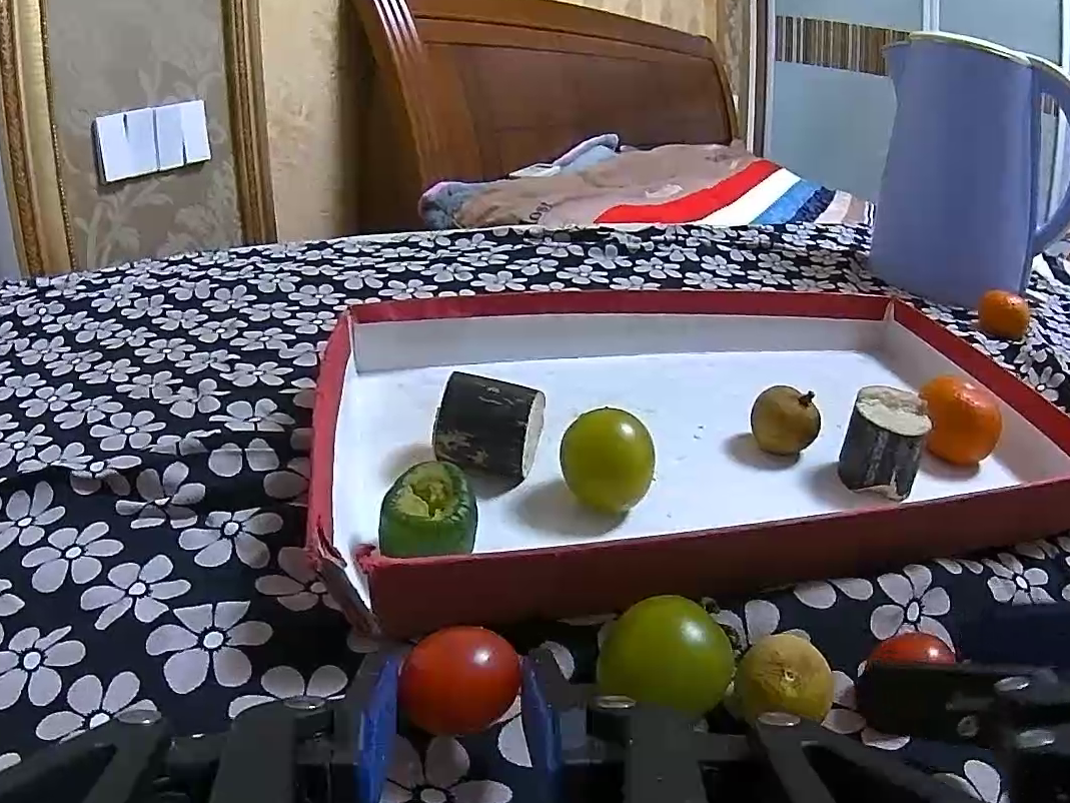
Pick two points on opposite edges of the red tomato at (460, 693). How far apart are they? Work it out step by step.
Actual size ≈ 2.3 cm
Edge pixels: (460, 626), (460, 737)
Size in pixels = 737 - 626 = 111 px
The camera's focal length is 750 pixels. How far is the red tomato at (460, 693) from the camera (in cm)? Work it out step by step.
Depth = focal length · actual size / size in pixels = 750 · 2.3 / 111 = 15.5 cm
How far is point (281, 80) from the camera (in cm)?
104.6
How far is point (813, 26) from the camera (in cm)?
277.9
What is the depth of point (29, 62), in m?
0.678
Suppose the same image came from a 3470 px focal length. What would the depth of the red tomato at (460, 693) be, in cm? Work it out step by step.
Depth = focal length · actual size / size in pixels = 3470 · 2.3 / 111 = 71.9 cm
